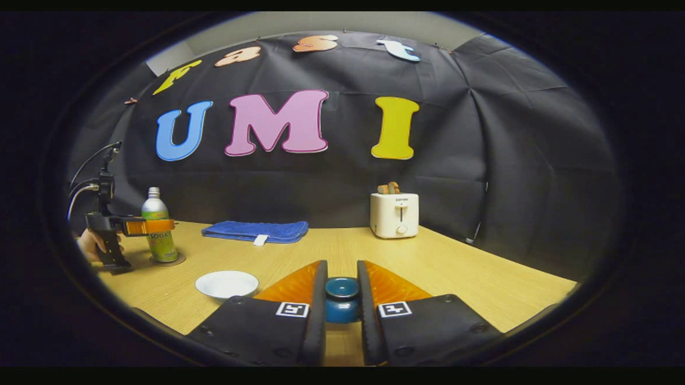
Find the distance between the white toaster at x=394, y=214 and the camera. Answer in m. It's roughly 0.460 m from the lens.
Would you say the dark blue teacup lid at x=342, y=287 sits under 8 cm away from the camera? Nope
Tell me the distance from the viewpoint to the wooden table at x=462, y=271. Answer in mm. It's 228 mm away.
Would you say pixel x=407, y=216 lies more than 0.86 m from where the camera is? Nope
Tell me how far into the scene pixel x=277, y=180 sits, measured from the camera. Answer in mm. 582 mm or so.
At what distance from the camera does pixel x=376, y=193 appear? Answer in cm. Its depth is about 61.2 cm.
